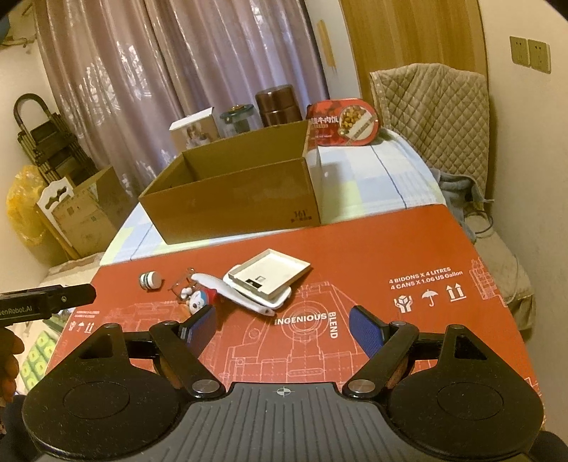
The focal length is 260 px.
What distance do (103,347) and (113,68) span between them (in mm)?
1953

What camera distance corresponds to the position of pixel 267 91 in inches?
25.31

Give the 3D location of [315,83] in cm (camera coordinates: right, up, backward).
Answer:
(18.8, 95.5, -135.2)

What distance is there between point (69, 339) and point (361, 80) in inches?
39.23

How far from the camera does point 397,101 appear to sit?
638 millimetres

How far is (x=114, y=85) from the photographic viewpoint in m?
1.265

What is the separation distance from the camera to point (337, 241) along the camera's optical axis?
0.416 meters

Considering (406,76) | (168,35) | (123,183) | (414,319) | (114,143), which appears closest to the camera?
(414,319)

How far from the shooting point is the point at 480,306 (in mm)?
256

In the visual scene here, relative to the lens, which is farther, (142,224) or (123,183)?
(123,183)

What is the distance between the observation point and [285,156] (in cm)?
59.1

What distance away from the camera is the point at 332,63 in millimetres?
902

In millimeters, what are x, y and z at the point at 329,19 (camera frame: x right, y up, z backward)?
(166, 804, -678)

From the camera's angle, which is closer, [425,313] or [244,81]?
[425,313]

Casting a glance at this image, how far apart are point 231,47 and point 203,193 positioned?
1.300 metres

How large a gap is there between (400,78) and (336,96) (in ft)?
2.022

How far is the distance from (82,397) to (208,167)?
0.653 meters

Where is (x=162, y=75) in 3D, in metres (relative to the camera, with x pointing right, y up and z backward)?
(-0.743, 1.050, -1.273)

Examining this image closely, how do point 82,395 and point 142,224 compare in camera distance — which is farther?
point 142,224

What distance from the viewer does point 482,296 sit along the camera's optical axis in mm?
265

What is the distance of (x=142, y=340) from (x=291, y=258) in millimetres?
328

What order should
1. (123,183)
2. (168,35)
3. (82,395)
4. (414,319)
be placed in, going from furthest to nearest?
(123,183) > (168,35) > (414,319) > (82,395)

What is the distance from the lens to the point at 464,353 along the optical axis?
0.231 ft
